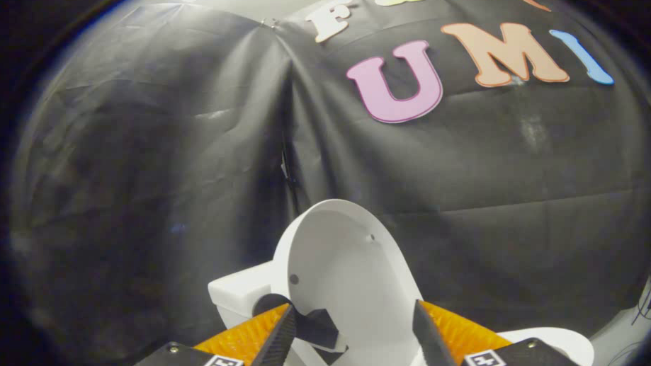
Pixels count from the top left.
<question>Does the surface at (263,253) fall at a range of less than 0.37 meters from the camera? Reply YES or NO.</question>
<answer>NO.</answer>
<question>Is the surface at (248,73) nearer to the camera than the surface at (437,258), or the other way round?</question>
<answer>The surface at (437,258).</answer>
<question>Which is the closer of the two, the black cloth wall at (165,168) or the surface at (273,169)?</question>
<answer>The black cloth wall at (165,168).</answer>
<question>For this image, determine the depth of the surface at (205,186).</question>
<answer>Around 0.565 meters.</answer>
